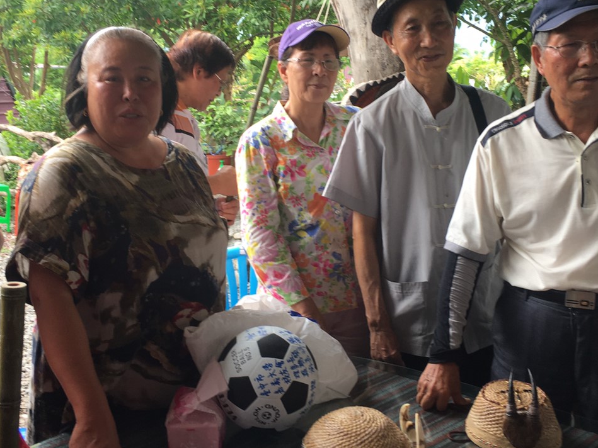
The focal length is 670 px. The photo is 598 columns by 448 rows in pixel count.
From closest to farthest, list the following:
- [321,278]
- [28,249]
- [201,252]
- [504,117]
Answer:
[28,249] < [201,252] < [504,117] < [321,278]

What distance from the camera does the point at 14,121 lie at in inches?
340

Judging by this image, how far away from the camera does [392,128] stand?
222 cm

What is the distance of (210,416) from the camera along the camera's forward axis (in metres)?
1.53

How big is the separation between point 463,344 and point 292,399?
823 millimetres

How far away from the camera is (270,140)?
94.5 inches

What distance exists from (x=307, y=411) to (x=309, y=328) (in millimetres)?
216

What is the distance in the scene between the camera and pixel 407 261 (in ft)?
7.18

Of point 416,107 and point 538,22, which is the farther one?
point 416,107

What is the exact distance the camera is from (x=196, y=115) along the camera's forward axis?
25.1ft

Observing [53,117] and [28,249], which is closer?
[28,249]

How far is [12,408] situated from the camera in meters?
0.73

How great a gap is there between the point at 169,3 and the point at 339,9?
13.7 feet

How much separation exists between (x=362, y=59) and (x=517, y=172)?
70.0 inches

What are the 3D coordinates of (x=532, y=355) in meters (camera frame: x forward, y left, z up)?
(1.89, -0.66, -0.37)

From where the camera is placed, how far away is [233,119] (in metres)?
7.35

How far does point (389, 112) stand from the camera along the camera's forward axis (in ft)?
7.33

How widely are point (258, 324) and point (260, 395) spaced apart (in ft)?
0.67

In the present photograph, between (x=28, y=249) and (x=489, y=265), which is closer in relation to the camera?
(x=28, y=249)

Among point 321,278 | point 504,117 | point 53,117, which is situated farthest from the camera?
point 53,117

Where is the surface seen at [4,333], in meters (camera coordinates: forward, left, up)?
(0.68, 0.30, -0.11)

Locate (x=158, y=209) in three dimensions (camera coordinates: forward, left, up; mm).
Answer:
(1572, 331, 36)

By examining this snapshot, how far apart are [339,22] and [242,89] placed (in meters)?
4.75
